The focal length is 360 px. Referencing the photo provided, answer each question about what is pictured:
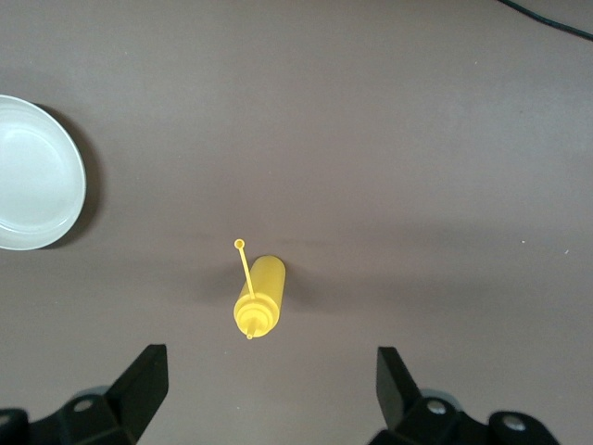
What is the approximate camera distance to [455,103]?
460mm

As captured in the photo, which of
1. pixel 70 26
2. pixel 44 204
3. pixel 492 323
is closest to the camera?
pixel 70 26

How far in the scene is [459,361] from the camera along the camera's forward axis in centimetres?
53.6

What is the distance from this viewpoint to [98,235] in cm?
50.0

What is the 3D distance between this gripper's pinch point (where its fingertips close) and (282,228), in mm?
336

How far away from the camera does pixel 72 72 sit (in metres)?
0.454

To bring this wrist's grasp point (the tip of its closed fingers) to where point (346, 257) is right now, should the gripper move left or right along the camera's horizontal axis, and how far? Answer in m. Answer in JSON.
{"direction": "right", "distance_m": 0.078}

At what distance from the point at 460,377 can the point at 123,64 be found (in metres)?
0.646

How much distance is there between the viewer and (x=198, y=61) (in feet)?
1.479

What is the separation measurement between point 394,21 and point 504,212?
0.954ft

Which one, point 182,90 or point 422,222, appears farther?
point 422,222

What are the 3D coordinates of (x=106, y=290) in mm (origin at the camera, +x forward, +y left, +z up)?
(517, 279, -97)

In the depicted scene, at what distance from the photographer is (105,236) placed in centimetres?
50.0

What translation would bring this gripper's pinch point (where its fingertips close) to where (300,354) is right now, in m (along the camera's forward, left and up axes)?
(0.371, -0.014, -0.135)

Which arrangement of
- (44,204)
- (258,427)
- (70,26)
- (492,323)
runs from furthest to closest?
(258,427) → (492,323) → (44,204) → (70,26)

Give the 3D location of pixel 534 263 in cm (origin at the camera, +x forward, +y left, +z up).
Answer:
(50.4, -33.4, -5.6)

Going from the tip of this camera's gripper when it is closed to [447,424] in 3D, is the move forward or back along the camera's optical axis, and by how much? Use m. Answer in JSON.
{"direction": "back", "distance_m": 0.067}

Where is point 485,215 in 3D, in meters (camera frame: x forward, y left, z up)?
(0.490, -0.256, 0.012)

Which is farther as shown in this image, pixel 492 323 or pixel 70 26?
pixel 492 323

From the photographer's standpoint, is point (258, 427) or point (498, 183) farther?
point (258, 427)

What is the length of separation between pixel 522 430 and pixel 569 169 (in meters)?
0.507

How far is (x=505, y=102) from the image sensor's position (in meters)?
0.459

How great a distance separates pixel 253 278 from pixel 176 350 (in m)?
0.220

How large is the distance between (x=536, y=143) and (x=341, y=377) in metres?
0.428

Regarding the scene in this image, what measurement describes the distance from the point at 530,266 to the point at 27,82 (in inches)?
28.43

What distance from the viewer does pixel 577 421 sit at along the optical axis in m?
0.557

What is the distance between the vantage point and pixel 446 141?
1.540 feet
